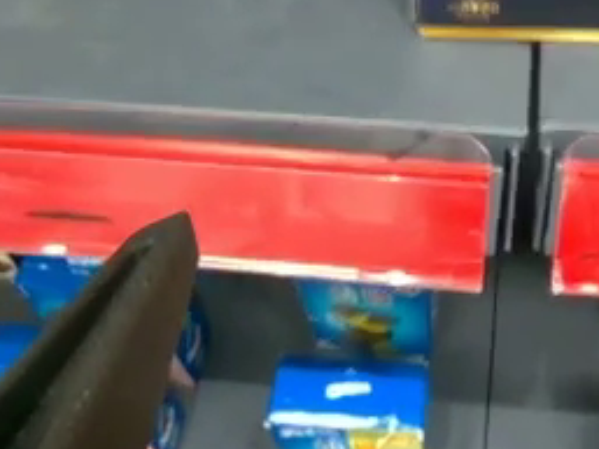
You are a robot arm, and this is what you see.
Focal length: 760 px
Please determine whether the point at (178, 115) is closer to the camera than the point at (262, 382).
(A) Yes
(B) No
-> (A) Yes
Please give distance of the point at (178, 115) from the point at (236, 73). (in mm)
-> 22 millimetres
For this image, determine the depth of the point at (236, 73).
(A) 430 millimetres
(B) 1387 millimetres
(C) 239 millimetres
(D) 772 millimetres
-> (C) 239 millimetres
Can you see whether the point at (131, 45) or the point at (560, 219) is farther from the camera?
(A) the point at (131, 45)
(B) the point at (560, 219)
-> (A) the point at (131, 45)
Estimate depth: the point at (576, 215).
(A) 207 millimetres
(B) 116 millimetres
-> (A) 207 millimetres
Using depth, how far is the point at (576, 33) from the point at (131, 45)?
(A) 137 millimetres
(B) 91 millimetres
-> (A) 137 millimetres
